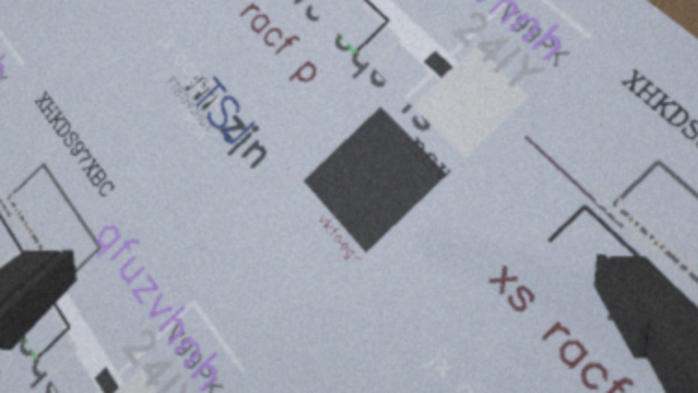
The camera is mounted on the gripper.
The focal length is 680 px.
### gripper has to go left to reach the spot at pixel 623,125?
no

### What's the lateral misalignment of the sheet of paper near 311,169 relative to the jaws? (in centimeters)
It's 1.0 centimeters left.

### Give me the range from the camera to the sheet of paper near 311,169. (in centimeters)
Estimated at 15.7 centimeters.

